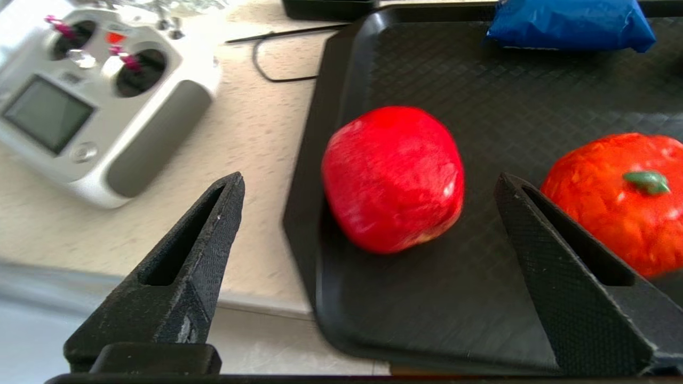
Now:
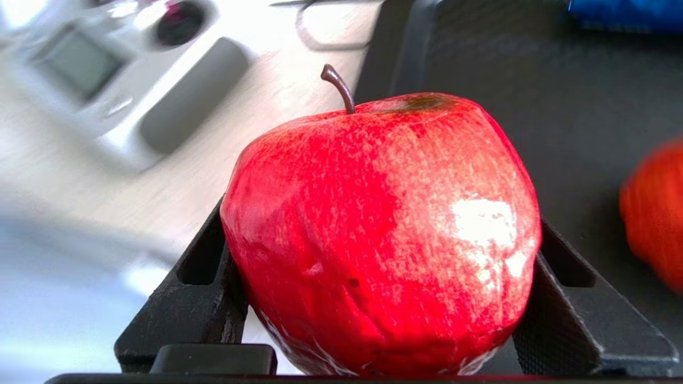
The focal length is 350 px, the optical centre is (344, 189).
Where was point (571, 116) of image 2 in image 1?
[498, 127]
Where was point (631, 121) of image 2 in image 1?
[548, 129]
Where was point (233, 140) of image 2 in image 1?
[202, 173]
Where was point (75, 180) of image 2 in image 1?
[51, 224]
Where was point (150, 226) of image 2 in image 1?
[128, 261]
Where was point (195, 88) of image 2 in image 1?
[161, 129]
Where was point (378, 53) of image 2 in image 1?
[325, 85]
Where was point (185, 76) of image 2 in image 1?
[150, 120]
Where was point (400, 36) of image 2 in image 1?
[344, 68]
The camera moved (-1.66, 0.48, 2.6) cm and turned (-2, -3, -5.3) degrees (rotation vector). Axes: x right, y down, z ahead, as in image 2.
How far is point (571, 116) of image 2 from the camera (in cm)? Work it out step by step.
Match in image 1: (498, 127)
Lens distortion: small
Corrected for the turn = (498, 127) rotated by (2, 3, 5.3) degrees = (527, 128)
Shift in x = 527 − 571 = -44 px
Pixels from centre = 527 − 344 = 183 px
Depth = (focal length × move right − pixels from centre × move ahead) ÷ shift = (350 × (-1.66) − 183 × 2.6) ÷ (-44) = (-581 − 475.8) ÷ (-44) = -1056.8 ÷ (-44) = 24.0 cm
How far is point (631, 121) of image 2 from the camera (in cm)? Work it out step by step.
Match in image 1: (548, 129)
Lens distortion: small
Corrected for the turn = (548, 129) rotated by (2, 3, 5.3) degrees = (580, 135)
Shift in x = 580 − 631 = -51 px
Pixels from centre = 580 − 344 = 236 px
Depth = (focal length × move right − pixels from centre × move ahead) ÷ shift = (350 × (-1.66) − 236 × 2.6) ÷ (-51) = (-581 − 613.6) ÷ (-51) = -1194.6 ÷ (-51) = 23.4 cm
